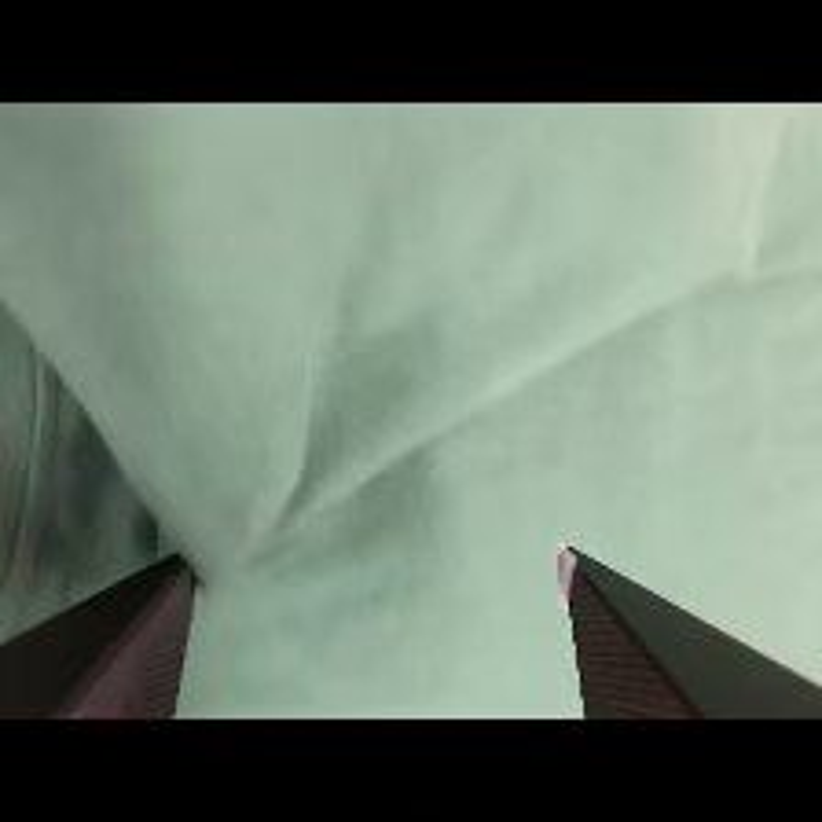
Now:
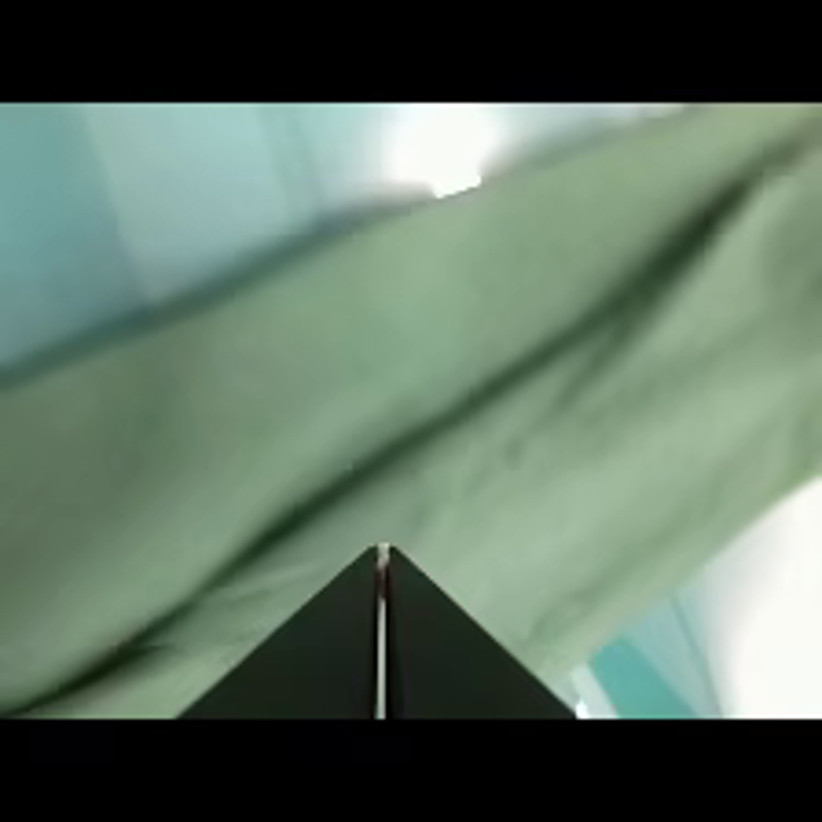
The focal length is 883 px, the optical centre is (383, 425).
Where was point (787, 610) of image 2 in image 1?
out of view
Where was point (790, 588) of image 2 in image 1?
out of view
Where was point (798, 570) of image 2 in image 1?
out of view
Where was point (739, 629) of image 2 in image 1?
out of view
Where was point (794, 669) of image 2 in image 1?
out of view
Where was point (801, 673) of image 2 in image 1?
out of view
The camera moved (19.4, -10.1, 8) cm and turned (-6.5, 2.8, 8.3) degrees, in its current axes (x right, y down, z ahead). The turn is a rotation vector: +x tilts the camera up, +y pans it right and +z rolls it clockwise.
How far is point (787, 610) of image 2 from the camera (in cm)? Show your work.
In image 1: out of view, so can't triangulate
Depth by eye ≈ 42.1 cm
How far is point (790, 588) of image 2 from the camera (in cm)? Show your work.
In image 1: out of view, so can't triangulate
Depth by eye ≈ 42.1 cm
